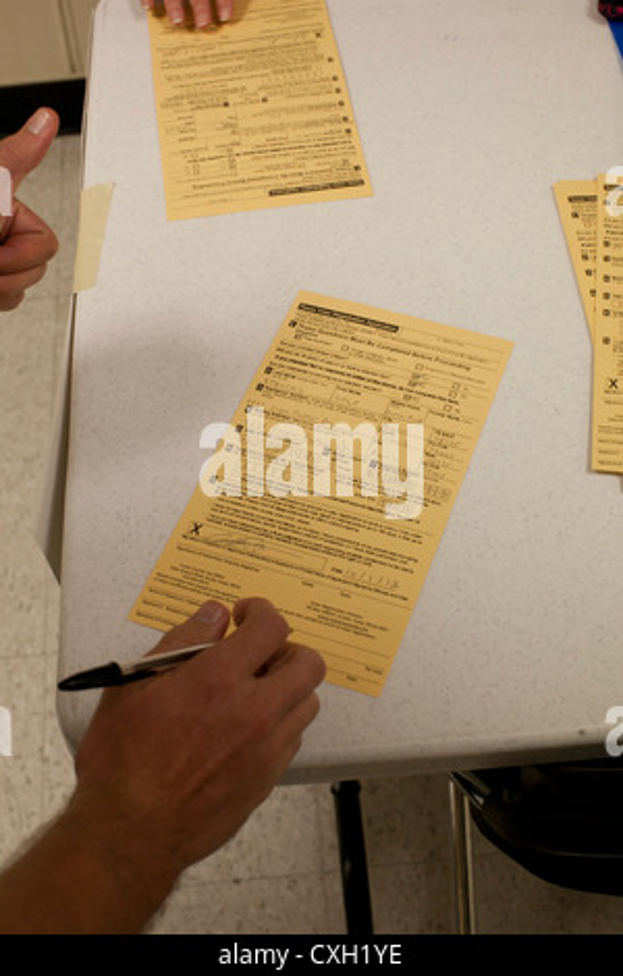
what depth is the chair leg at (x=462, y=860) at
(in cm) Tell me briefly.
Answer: 121.9 cm.
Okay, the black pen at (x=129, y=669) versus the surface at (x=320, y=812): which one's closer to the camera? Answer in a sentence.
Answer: The black pen at (x=129, y=669) is closer to the camera.
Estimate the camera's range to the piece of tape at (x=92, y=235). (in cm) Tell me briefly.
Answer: Close to 99.2 cm.
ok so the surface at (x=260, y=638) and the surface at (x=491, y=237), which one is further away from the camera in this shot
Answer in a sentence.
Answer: That would be the surface at (x=491, y=237).
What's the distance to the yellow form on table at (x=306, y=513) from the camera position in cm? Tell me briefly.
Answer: Somewhere near 88.3 cm.
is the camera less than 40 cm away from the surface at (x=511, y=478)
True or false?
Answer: False
